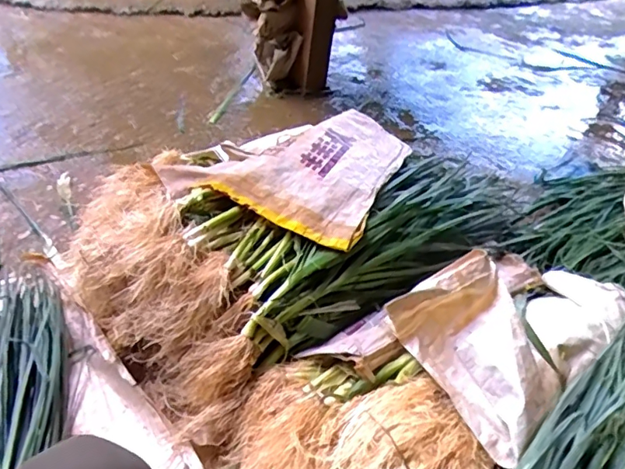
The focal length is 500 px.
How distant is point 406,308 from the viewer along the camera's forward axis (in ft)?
1.946

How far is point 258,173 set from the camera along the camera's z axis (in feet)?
2.948

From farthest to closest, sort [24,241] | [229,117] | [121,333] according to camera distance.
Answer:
[229,117], [24,241], [121,333]

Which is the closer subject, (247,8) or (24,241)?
(24,241)

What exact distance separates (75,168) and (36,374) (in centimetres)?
64.1

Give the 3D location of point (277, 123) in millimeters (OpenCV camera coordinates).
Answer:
(-115, -359, 1634)

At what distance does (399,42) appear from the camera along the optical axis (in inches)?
91.05

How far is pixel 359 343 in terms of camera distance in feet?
2.369

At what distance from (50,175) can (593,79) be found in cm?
231.2

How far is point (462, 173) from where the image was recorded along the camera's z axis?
1.090 meters

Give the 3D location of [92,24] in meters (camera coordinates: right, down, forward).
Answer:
(-0.827, -0.789, 1.891)

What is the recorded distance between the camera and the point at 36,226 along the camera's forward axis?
1.064 meters

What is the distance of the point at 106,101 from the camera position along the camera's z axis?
4.963 ft

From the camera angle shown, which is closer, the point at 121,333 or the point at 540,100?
the point at 121,333

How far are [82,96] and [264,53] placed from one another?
633mm

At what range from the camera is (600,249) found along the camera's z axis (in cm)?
109.6

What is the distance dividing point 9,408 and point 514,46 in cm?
261.7

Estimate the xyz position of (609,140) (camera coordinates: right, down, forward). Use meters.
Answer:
(1.103, -0.347, 1.868)

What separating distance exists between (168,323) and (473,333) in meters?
0.429

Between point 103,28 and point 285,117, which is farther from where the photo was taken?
point 103,28

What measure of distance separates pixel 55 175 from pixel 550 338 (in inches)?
44.57

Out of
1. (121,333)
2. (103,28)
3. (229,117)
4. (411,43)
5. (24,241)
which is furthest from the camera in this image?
(411,43)

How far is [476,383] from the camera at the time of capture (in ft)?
1.938
